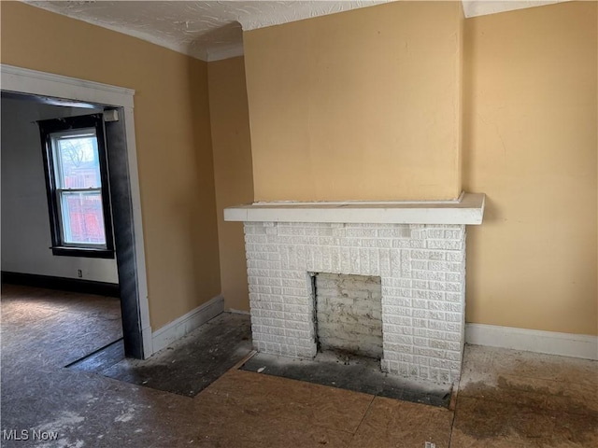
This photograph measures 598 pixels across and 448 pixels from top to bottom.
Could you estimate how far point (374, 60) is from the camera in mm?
2723

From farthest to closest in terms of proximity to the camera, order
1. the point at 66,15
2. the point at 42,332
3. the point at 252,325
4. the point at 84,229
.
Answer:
1. the point at 84,229
2. the point at 42,332
3. the point at 252,325
4. the point at 66,15

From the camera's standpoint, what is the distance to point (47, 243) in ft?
17.4

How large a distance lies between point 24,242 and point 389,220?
510 cm

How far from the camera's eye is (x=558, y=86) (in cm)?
281

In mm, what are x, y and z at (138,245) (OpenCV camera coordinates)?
(-1238, 170, 3205)

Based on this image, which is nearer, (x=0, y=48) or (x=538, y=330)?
(x=0, y=48)

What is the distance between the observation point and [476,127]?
3055mm

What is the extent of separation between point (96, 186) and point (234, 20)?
277 cm

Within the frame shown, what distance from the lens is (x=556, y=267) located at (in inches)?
117

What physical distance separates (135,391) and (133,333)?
1.92 ft

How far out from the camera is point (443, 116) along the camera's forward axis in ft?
8.54

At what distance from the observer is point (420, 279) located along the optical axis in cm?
271

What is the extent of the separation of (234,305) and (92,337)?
1.31m

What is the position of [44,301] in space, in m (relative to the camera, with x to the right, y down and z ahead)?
(-3.01, 0.91, 4.90)

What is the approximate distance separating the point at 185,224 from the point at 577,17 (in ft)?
10.8

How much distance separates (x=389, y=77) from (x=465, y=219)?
105cm

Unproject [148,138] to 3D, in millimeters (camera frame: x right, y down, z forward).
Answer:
(-1190, -674, 3271)

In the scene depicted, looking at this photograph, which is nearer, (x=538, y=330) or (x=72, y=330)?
(x=538, y=330)

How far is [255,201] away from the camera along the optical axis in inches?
127

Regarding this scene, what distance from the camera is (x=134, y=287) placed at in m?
3.21

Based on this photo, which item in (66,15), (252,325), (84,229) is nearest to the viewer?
(66,15)

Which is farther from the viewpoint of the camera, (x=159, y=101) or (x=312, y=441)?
(x=159, y=101)
